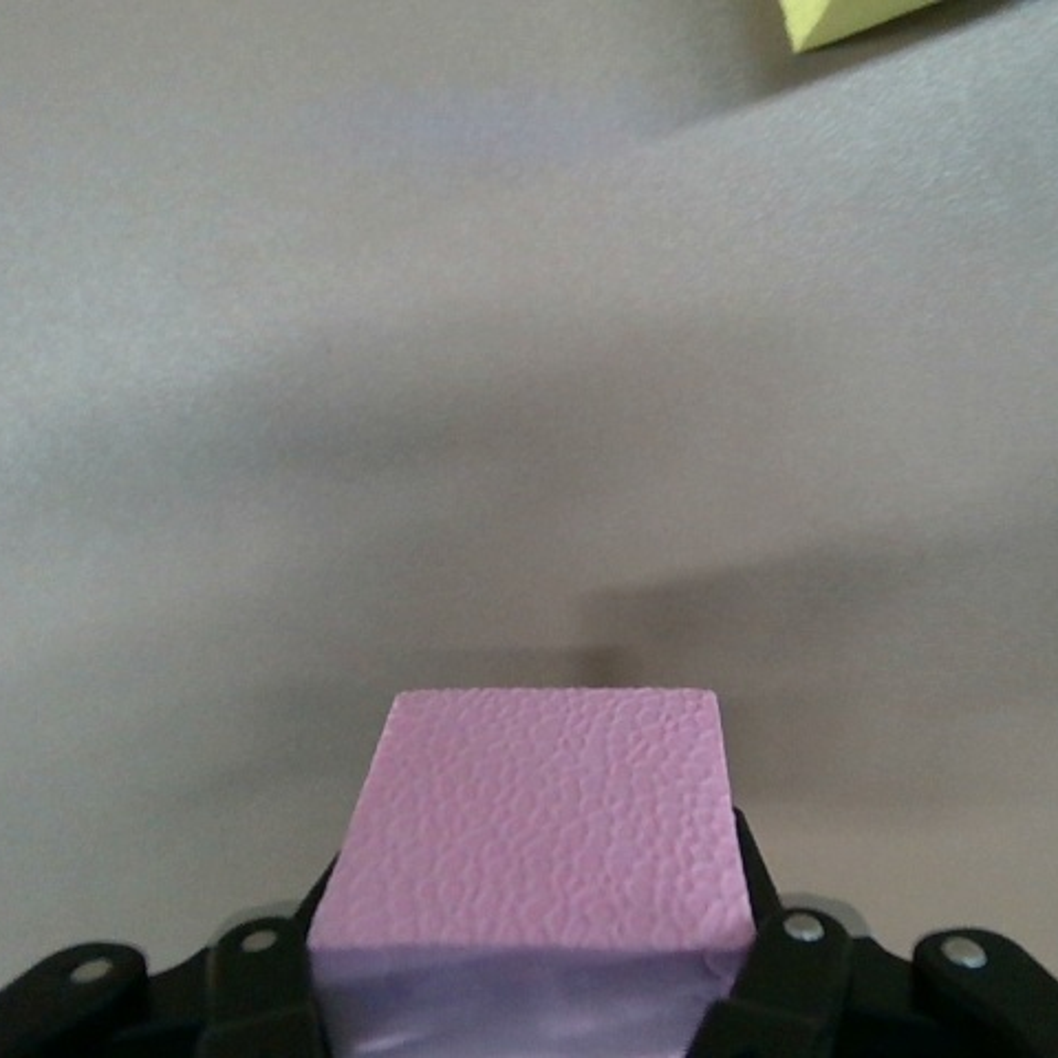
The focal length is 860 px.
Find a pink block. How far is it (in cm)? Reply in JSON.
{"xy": [541, 893], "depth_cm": 11.1}
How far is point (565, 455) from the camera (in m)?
0.191
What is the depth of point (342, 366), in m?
0.188
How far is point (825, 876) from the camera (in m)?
0.221
